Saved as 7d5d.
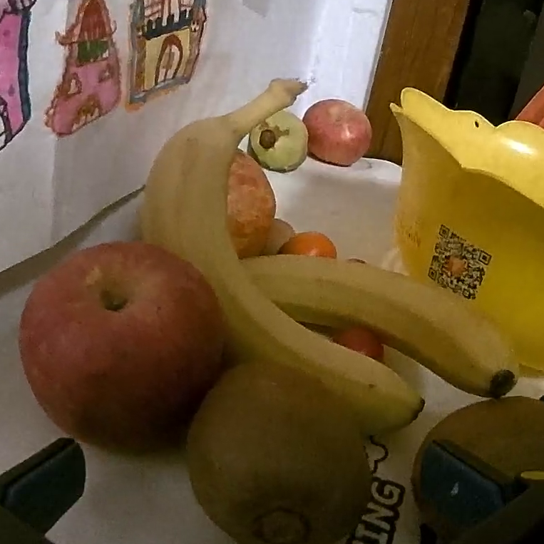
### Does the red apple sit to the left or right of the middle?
Left

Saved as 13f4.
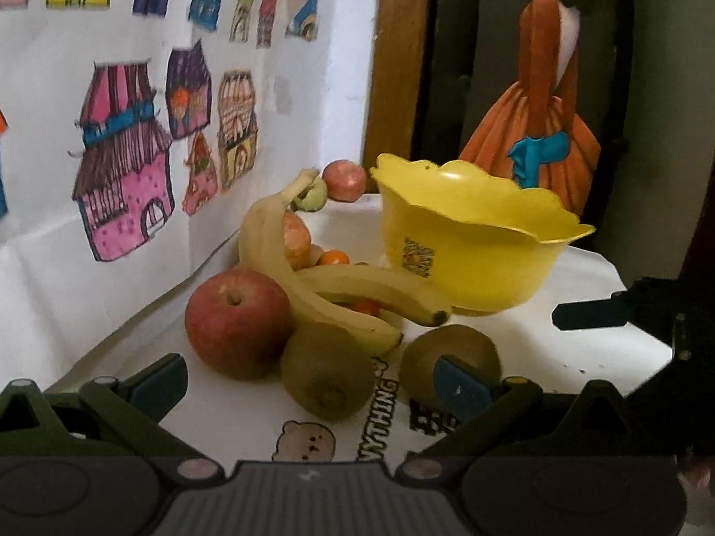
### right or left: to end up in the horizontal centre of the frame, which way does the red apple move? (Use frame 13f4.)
Right

